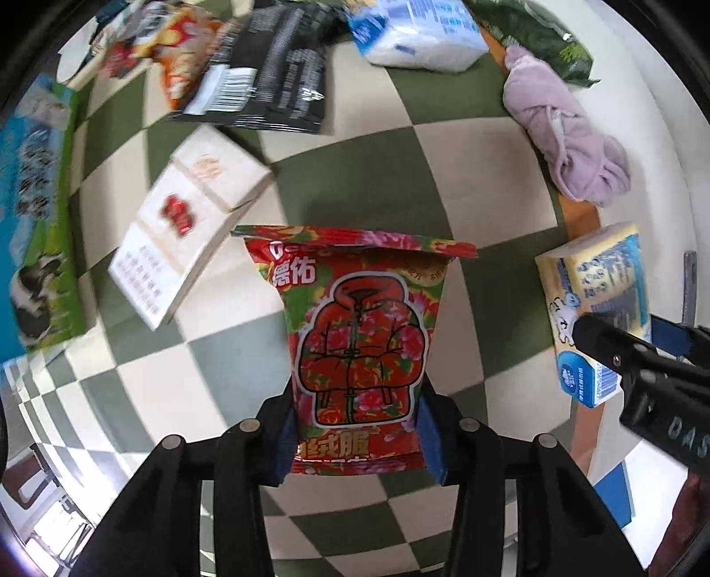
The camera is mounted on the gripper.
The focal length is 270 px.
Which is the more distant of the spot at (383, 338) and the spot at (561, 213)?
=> Looks like the spot at (561, 213).
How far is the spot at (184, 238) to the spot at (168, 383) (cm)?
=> Around 8.4 centimeters, point to point.
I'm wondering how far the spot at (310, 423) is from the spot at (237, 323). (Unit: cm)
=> Somewhere around 6.1 centimeters.
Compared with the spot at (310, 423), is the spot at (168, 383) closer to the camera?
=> no
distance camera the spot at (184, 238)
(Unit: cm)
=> Roughly 11.3 centimeters.
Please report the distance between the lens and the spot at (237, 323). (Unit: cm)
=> Around 12.2 centimeters.
